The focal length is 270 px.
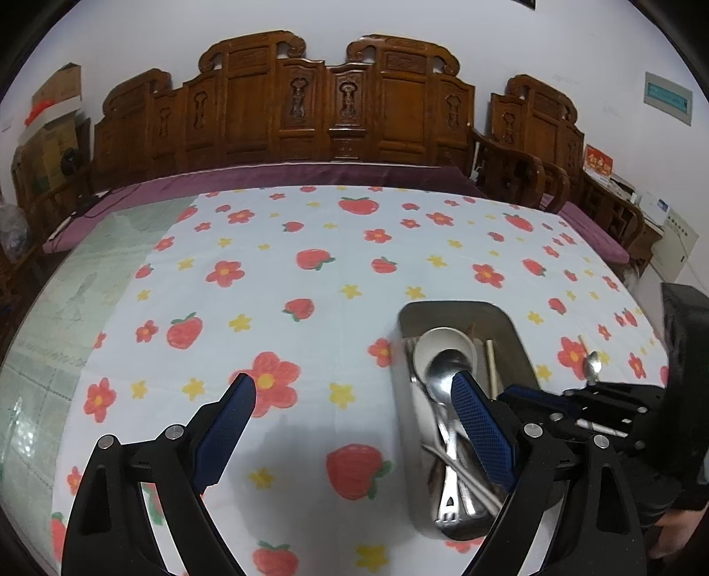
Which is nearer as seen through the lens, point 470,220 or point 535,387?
point 535,387

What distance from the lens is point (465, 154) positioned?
3.588 feet

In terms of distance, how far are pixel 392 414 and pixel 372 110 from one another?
121.7 cm

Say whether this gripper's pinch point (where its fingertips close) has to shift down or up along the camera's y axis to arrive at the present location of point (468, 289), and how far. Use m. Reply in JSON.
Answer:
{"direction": "up", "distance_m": 0.051}

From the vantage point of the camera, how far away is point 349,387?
9.74 inches

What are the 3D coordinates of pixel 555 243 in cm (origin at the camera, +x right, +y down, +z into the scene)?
(47.2, -13.4, 49.9)

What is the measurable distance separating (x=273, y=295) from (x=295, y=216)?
20.9 centimetres

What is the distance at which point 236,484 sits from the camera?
0.171 m

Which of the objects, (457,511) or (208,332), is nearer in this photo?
(457,511)

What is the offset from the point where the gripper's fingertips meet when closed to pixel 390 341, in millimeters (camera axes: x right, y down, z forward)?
(39, 8, 157)

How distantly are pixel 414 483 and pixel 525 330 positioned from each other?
0.250m

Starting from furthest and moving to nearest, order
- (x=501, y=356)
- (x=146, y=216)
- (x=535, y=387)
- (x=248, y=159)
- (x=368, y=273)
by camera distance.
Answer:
(x=248, y=159) → (x=146, y=216) → (x=368, y=273) → (x=501, y=356) → (x=535, y=387)

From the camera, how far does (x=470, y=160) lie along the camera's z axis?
107.5 cm

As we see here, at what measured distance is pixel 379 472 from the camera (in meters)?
0.190

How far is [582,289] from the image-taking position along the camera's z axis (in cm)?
38.7

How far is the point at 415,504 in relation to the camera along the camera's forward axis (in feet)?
0.520

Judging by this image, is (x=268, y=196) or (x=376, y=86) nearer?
(x=268, y=196)

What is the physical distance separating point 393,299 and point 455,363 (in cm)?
12.9

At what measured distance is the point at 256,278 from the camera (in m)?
0.349

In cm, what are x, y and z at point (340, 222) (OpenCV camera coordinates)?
(-2.4, -13.9, 46.3)

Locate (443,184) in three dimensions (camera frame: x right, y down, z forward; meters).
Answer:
(0.353, -0.460, 0.963)

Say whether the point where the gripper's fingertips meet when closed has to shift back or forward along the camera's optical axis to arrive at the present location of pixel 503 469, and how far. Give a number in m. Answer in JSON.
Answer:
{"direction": "back", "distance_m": 0.067}

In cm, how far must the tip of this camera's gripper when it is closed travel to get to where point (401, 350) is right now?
9.9

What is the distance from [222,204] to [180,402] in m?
0.445

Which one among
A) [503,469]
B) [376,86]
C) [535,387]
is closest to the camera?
[503,469]

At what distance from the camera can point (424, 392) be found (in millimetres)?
221

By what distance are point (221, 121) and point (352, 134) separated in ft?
2.046
